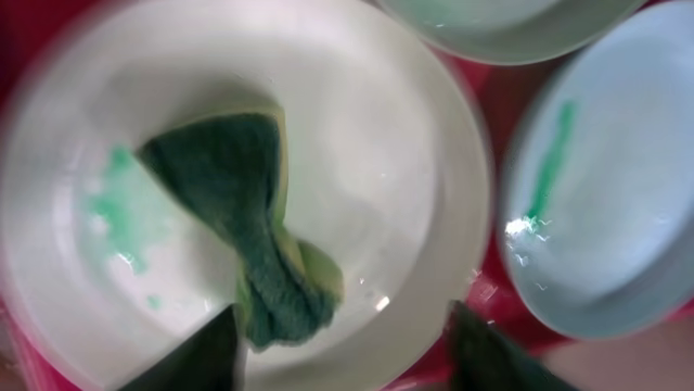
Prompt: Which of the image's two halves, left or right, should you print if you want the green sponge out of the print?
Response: Right.

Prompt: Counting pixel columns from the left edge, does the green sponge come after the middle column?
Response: No.

